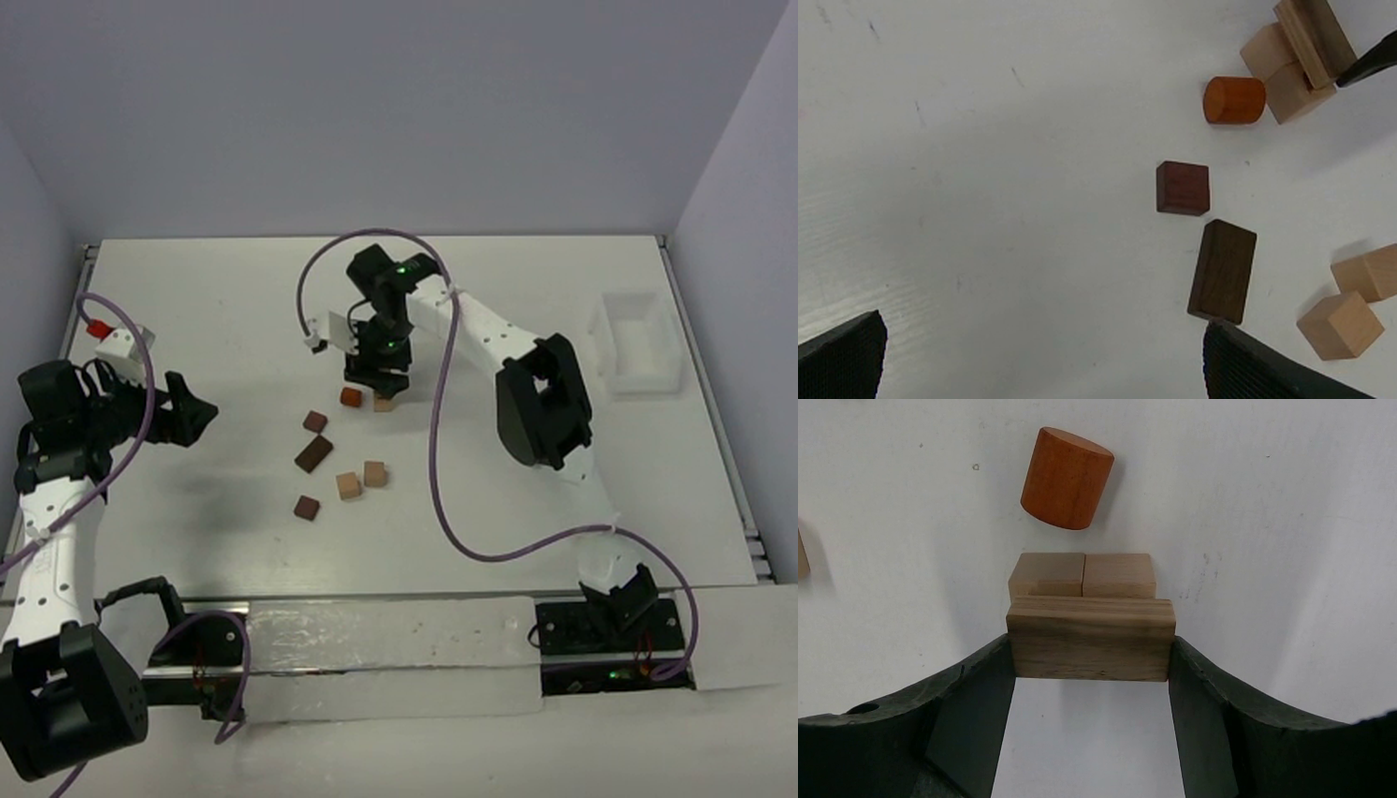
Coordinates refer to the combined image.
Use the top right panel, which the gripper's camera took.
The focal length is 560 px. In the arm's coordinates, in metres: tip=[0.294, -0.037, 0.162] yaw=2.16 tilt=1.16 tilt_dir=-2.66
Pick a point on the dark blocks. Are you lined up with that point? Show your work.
Dark blocks: at (1223, 270)
Spot straight below the gripper: (985, 368)
Offset right in the picture ≈ 0.137 m
Offset up in the picture ≈ 0.060 m
Picture right, in the arm's axes = (cos(yaw), sin(yaw)) = (cos(2.16), sin(2.16)) = (-0.556, 0.831)
Picture up, in the arm's axes = (-sin(yaw), cos(yaw)) = (-0.831, -0.556)
Move = offset right · picture right + offset up · picture up = 0.137 · (-0.556, 0.831) + 0.060 · (-0.831, -0.556) = (-0.126, 0.080) m
New position = tip + move = (0.294, -0.037) + (-0.126, 0.080) = (0.168, 0.043) m
Length of the move = √((-0.126)² + 0.080²) = 0.149 m
Lined up (within 0.02 m)? 0.149 ≥ 0.02, so no
